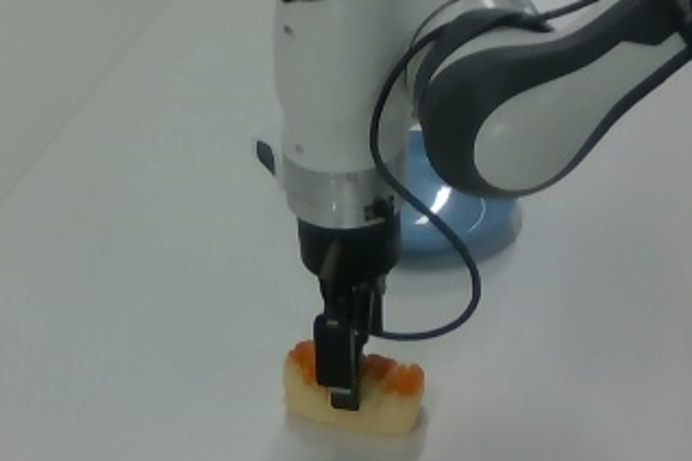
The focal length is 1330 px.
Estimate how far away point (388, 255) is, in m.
0.94
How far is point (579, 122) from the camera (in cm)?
77.3
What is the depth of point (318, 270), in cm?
95.0
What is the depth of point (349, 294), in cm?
95.1
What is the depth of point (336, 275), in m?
0.94
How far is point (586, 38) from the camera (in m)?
0.76
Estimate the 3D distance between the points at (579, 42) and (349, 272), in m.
0.24
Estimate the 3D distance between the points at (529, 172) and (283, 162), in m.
0.18
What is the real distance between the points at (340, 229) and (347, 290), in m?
0.04
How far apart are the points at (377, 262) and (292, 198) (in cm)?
7.7
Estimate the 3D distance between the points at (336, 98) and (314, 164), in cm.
5.6
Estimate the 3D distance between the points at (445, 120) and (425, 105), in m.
0.03
